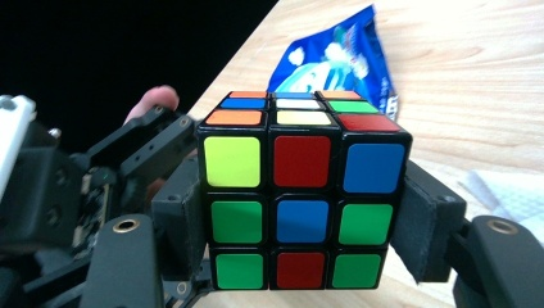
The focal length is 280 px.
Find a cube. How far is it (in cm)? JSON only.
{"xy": [302, 193], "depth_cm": 7.9}
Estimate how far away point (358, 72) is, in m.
0.279
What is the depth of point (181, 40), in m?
1.072
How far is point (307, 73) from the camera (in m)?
0.289
